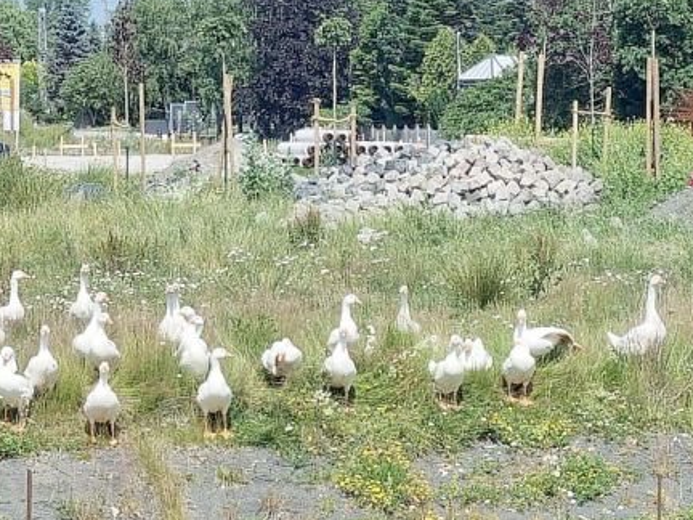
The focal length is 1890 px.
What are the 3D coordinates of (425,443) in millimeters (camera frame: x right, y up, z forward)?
(625, -1450, 14987)

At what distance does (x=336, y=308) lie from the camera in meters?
18.0

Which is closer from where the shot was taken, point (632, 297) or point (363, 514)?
point (363, 514)

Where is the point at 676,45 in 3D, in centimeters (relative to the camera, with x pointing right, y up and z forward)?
(951, 619, 5576)

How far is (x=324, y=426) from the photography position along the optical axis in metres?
15.1

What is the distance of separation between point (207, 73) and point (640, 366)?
183 ft

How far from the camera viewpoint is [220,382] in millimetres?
14576

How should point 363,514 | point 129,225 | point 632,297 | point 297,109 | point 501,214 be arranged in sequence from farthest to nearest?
point 297,109 > point 501,214 > point 129,225 > point 632,297 > point 363,514

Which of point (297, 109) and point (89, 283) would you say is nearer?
point (89, 283)

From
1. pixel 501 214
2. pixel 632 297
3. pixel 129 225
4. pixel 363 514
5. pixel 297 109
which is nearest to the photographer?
pixel 363 514

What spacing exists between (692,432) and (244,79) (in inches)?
2001

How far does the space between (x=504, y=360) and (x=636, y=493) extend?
2031 millimetres

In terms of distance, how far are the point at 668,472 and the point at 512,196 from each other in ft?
46.1

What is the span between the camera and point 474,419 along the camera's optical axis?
15.3 m

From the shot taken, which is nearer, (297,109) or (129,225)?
(129,225)

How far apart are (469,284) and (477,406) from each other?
3701 millimetres

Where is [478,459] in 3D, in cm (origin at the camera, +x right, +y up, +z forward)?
(103, -156, 1490)

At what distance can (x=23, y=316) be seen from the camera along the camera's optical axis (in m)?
17.1

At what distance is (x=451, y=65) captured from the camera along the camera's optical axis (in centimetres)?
6417

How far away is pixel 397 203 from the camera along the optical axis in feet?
93.3

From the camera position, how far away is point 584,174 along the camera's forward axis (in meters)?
29.8

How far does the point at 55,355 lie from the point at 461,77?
169 feet

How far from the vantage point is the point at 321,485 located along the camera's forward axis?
14.3 meters
